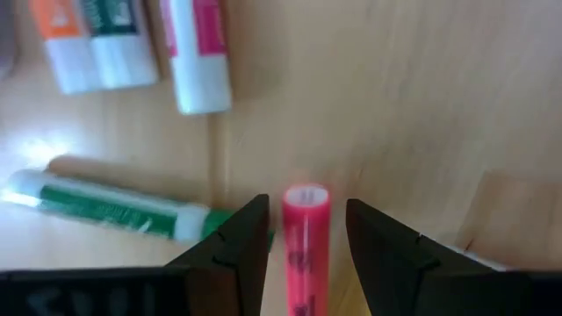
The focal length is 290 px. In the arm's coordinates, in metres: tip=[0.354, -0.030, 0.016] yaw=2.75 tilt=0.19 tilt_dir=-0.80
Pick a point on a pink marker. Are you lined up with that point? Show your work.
Pink marker: at (306, 241)
Where the gripper would land: (309, 210)
Error right in the picture ≈ -0.001 m
Error up in the picture ≈ -0.011 m
Picture right, in the arm's axes = (cos(yaw), sin(yaw)) = (cos(2.75), sin(2.75)) = (-0.924, 0.382)
Picture up, in the arm's axes = (-sin(yaw), cos(yaw)) = (-0.382, -0.924)
Move = error right · picture right + error up · picture up = -0.001 · (-0.924, 0.382) + (-0.011) · (-0.382, -0.924) = (0.005, 0.010) m
Goal = tip + move = (0.354, -0.030) + (0.005, 0.010) = (0.359, -0.020) m
Distance to move = √(0.005² + 0.010²) = 0.011 m
Lined up (within 0.02 m)? 0.011 < 0.02, so yes
